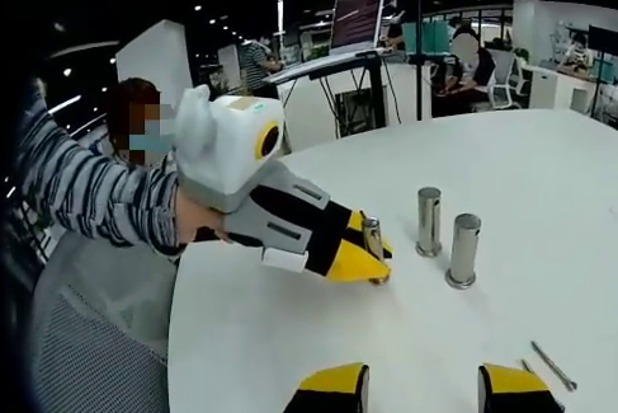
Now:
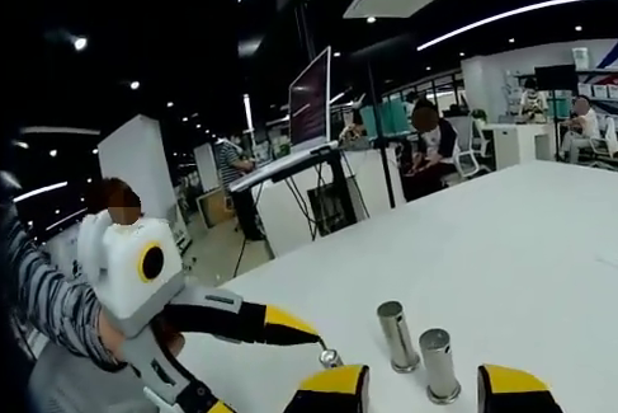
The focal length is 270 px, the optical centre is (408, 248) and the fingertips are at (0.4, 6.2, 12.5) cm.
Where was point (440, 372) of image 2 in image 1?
[462, 259]
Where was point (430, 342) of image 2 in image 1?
[464, 223]
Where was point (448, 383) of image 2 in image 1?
[466, 271]
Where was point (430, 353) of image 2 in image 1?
[463, 233]
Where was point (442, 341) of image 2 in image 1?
[474, 224]
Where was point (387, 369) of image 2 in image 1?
[411, 253]
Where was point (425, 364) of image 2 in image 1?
[452, 247]
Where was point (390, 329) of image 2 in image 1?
[425, 212]
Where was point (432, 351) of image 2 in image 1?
[465, 230]
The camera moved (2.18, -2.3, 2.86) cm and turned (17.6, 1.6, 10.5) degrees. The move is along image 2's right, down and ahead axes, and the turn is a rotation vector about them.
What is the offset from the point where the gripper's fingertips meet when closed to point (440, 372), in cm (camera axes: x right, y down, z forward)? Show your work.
Match in image 1: (462, 259)
Lens distortion: too large to triangulate
Depth ≈ 16.2 cm
Right of the camera ≈ 2.1 cm
Down from the camera ≈ 8.1 cm
From the fingertips = (right, down, depth) - fingertips = (2.1, 8.1, 16.2) - (0.4, 6.2, 12.5) = (1.7, 1.9, 3.7) cm
If I closed now, would that point be between the fingertips? no
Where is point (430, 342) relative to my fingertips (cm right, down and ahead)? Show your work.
Match in image 1: (464, 223)
Lens distortion: too large to triangulate
Depth ≈ 15.7 cm
Right of the camera ≈ 1.4 cm
Down from the camera ≈ 5.7 cm
From the fingertips = (right, down, depth) - fingertips = (1.4, 5.7, 15.7) - (0.4, 6.2, 12.5) = (1.0, -0.5, 3.2) cm
If I closed now, would that point be between the fingertips? no
